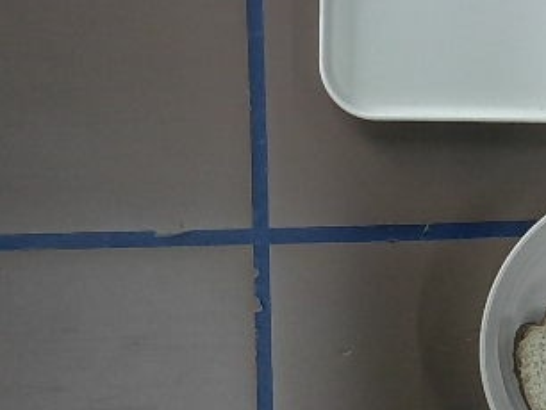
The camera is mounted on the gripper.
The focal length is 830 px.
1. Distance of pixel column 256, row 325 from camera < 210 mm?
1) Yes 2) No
2) No
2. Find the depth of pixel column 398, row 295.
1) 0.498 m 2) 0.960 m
1) 0.498 m
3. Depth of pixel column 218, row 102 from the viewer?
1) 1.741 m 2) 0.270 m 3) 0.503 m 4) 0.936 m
3) 0.503 m
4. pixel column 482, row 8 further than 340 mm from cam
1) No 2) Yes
2) Yes
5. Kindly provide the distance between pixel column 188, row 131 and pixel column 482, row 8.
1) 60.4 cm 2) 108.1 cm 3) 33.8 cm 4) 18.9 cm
4) 18.9 cm
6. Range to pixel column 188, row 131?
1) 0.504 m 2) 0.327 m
1) 0.504 m
